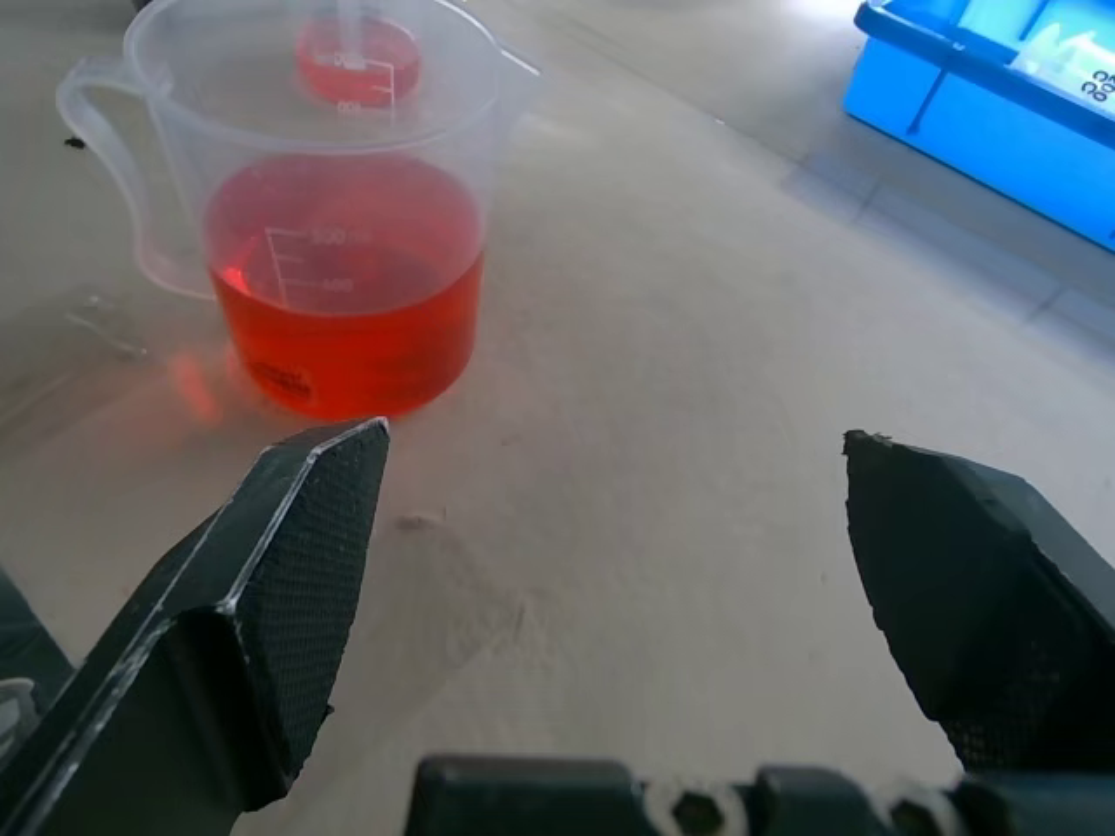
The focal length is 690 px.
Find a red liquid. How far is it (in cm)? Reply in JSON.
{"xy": [345, 262], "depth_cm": 16.7}
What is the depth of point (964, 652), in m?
0.073
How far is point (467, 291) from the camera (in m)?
0.198
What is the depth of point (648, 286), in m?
0.279
